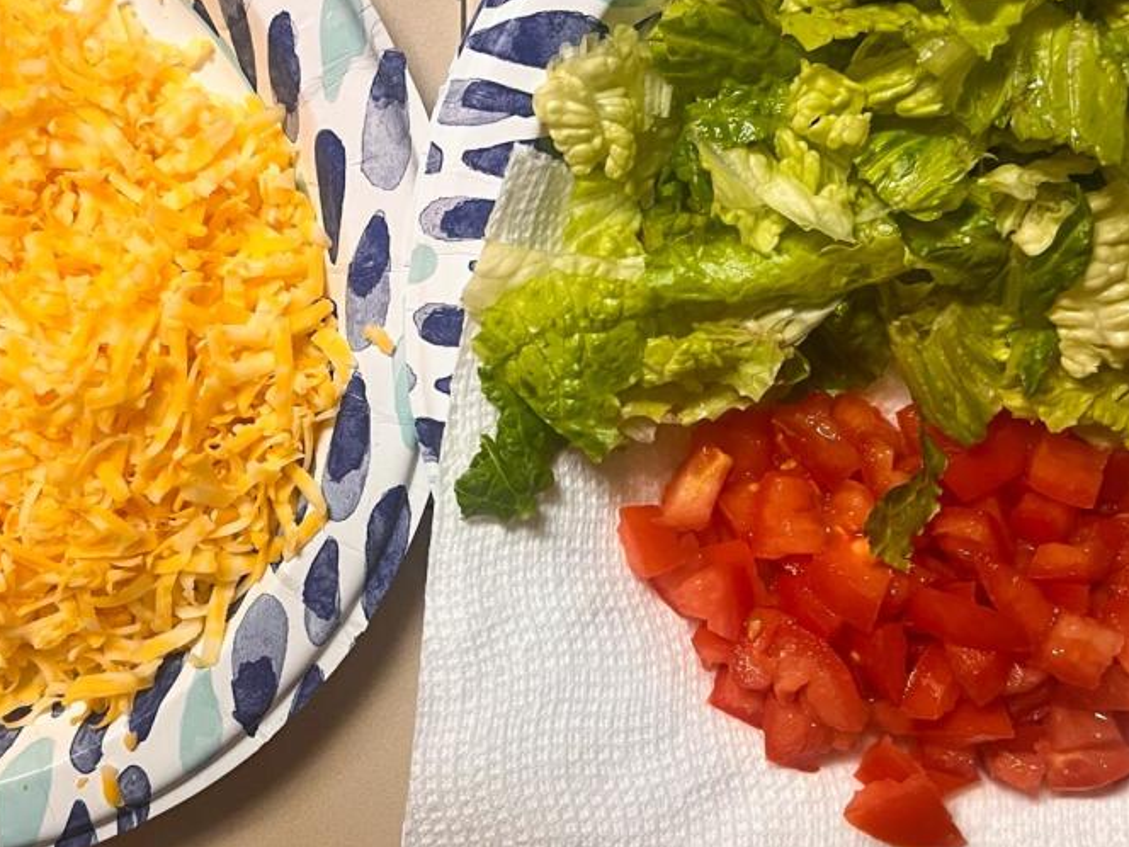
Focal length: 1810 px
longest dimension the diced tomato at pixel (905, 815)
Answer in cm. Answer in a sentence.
It's about 2.3 centimetres long.

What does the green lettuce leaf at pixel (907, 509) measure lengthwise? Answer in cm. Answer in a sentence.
It's about 2.5 centimetres long.

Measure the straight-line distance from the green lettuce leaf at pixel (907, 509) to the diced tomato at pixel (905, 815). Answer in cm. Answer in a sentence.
My estimate is 6.1 centimetres.

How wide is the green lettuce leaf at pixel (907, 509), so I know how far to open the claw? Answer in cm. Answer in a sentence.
That'd be about 1.0 centimetres.

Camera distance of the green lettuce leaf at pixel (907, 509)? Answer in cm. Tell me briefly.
About 34.9 centimetres from the camera.

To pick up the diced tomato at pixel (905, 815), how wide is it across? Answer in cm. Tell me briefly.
Around 1.4 centimetres across.

